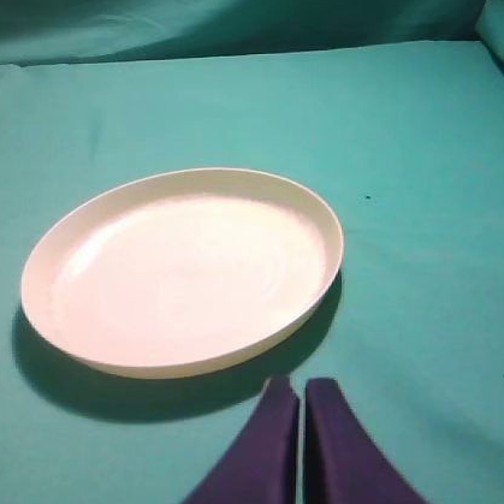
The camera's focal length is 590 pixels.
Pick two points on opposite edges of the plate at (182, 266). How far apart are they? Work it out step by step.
Actual size ~ 17.3 cm
Edge pixels: (20, 299), (343, 248)
Size in pixels = sqrt((343 - 20)**2 + (299 - 248)**2) = 327 px
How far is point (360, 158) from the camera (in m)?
0.432
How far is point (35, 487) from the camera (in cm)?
25.7
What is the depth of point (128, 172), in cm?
43.4
